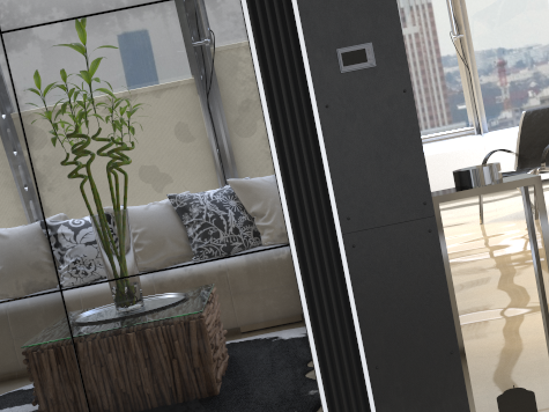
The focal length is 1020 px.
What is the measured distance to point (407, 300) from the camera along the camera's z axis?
3130 millimetres

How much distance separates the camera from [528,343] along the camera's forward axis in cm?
319

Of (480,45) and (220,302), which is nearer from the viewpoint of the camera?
(220,302)

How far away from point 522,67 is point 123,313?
34.4 ft

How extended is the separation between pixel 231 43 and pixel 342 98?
37 centimetres

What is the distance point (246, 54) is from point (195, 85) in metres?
0.18

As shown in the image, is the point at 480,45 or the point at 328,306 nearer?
the point at 328,306

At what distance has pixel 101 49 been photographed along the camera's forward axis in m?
3.09

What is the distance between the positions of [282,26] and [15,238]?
1023mm

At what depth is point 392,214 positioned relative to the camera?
312 centimetres

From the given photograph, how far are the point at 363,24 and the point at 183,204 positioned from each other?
29.8 inches

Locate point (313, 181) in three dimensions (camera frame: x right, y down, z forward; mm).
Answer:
(120, -74, 3122)

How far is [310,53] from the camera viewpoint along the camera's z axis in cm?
309

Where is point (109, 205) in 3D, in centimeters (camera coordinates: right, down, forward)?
(-50, 0, 312)

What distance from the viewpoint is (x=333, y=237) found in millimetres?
3132

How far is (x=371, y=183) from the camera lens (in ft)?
10.2

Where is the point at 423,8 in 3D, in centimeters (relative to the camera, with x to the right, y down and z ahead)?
(183, -241, 1274)

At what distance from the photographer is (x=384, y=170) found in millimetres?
3107

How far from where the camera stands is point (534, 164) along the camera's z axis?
9.85 metres

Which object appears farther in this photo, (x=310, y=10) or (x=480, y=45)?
(x=480, y=45)

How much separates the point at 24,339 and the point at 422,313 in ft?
4.00
